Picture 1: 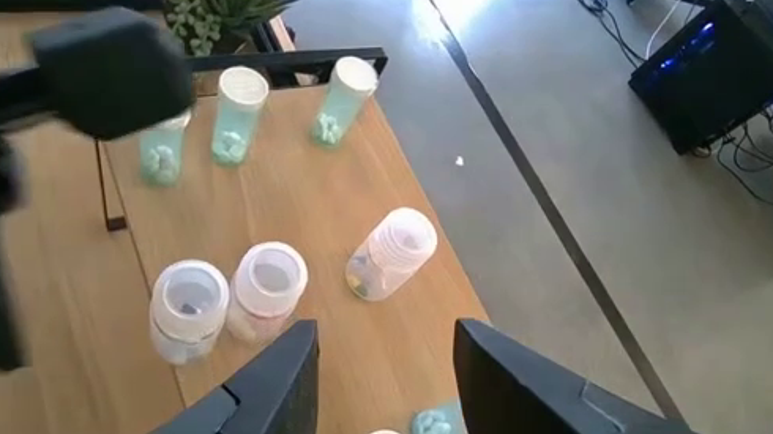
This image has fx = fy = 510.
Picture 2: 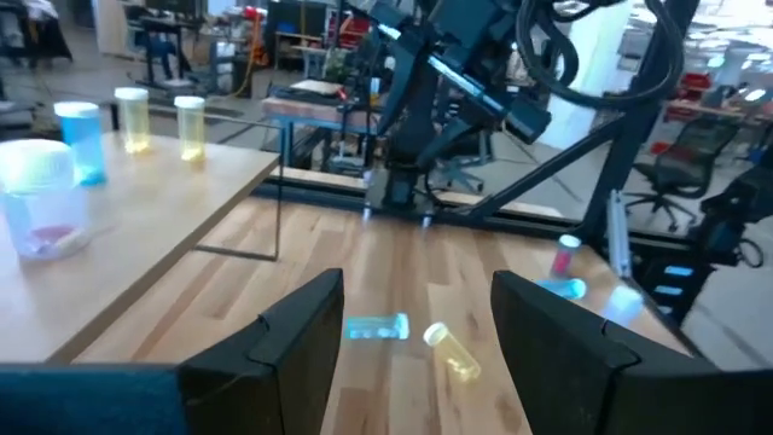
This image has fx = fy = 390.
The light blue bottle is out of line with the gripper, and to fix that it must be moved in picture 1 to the right.
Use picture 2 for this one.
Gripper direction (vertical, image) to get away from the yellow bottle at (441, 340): up.
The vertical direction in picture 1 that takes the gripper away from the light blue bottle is down.
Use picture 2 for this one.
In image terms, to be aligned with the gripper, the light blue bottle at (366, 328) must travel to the right.
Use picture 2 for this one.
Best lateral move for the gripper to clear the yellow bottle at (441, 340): left.
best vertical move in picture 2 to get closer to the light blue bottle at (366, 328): down
